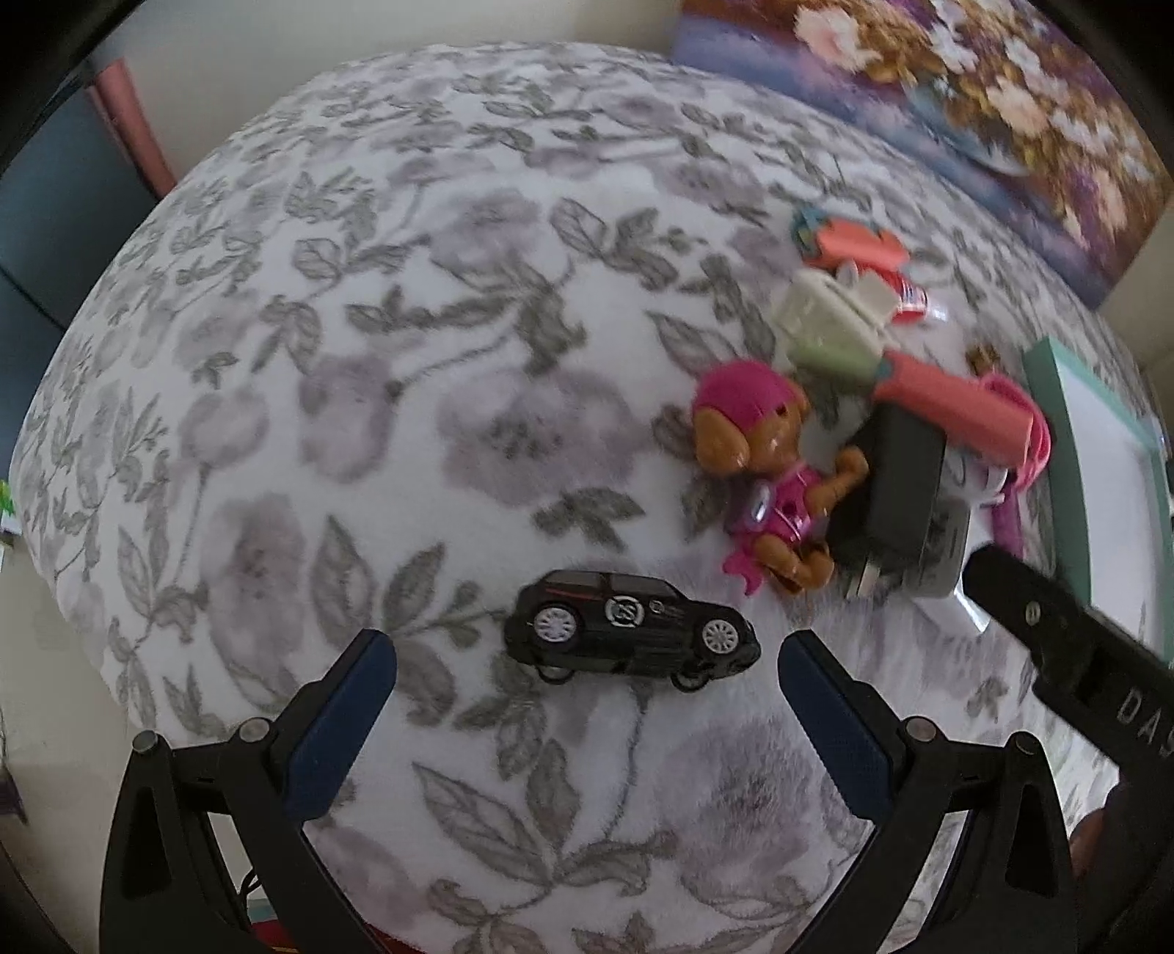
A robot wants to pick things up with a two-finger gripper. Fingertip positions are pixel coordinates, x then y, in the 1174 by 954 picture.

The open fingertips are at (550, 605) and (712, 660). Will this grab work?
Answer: No

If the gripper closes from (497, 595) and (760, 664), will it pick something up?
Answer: Yes

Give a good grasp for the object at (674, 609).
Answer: [[616, 708], [649, 547]]

